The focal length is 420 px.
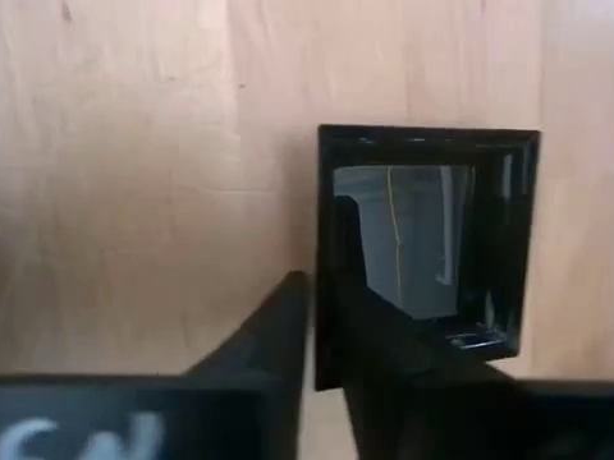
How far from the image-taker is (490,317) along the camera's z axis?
0.387ft

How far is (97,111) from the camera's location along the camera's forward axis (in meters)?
0.088

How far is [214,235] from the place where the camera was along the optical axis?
10.2 centimetres

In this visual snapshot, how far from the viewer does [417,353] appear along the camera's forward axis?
66 mm

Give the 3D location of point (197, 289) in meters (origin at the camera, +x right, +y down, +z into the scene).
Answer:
(-0.028, 0.015, 0.103)

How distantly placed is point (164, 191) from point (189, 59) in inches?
1.22

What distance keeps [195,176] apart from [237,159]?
0.44 inches

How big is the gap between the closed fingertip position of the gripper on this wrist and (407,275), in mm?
25

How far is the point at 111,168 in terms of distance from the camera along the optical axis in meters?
0.091

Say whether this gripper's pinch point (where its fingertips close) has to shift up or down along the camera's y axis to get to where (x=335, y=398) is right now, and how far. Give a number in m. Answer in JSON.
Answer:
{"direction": "down", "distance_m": 0.032}

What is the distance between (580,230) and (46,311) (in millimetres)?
167

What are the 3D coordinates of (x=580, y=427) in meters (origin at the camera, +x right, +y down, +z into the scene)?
(0.023, 0.016, 0.036)

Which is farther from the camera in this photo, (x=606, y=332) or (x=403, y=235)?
(x=606, y=332)

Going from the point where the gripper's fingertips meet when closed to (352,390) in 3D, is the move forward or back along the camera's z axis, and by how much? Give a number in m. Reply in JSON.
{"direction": "back", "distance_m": 0.020}

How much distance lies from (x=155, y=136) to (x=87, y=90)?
17 millimetres

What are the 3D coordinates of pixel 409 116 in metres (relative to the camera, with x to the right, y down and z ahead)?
(0.028, -0.031, 0.118)

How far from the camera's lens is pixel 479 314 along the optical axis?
0.119 meters

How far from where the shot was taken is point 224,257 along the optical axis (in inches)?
4.09

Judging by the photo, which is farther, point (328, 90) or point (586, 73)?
point (586, 73)

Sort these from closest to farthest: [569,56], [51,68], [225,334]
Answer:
[51,68] < [225,334] < [569,56]

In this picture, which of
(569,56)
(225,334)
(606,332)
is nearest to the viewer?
(225,334)

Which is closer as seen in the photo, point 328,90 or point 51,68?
point 51,68

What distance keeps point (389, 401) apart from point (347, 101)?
74 millimetres

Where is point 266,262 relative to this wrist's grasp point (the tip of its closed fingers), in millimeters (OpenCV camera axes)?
(-14, -10, -1)

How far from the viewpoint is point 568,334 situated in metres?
0.158

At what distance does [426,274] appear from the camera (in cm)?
11.6
